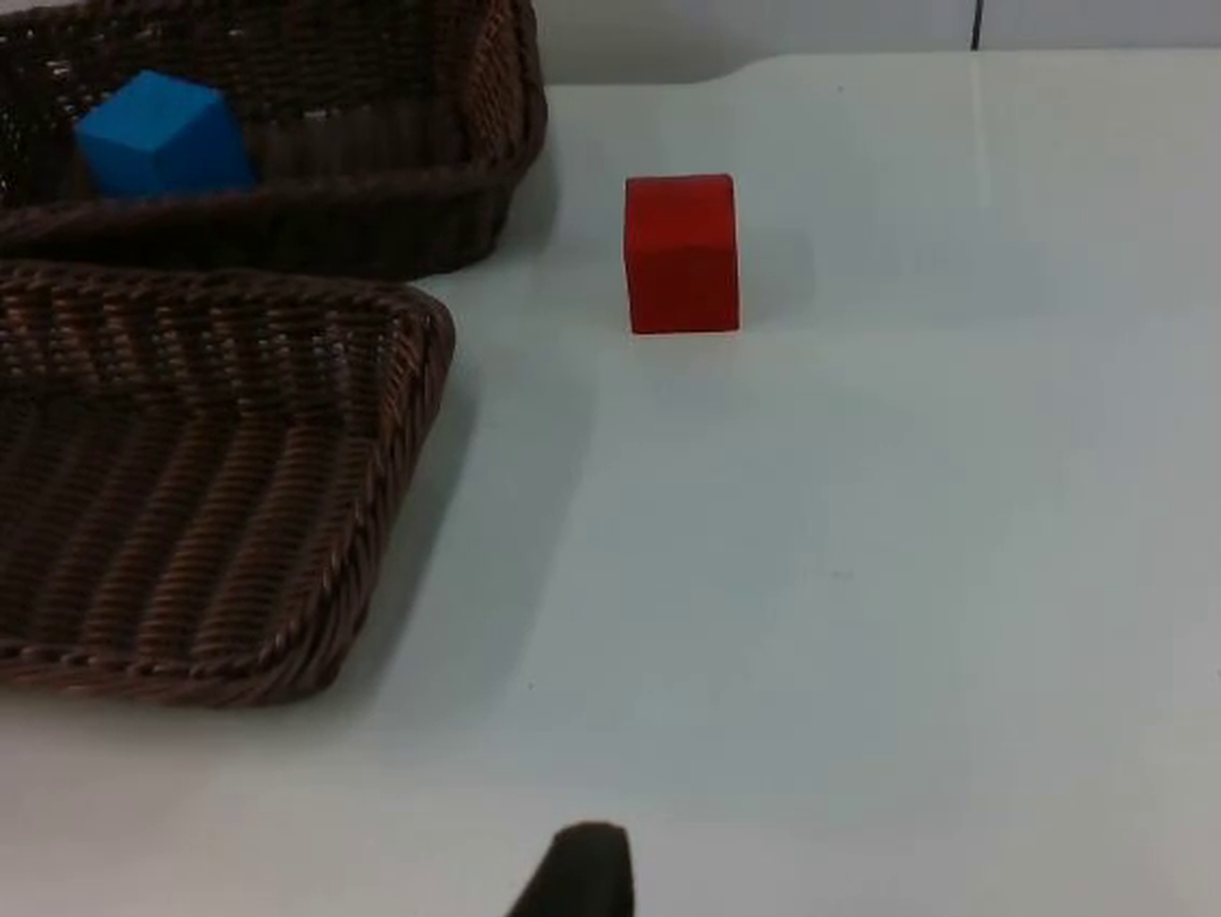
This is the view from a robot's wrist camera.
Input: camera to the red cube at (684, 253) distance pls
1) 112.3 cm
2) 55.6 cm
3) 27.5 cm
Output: 2
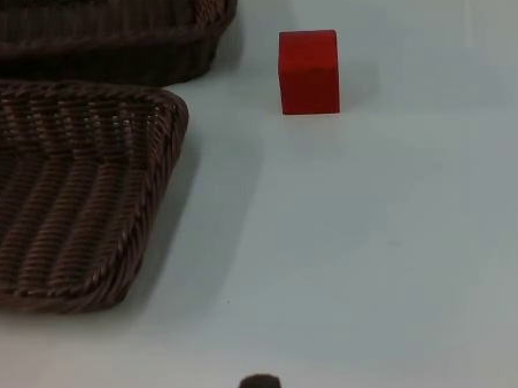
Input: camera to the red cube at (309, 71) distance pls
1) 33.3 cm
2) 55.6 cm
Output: 2
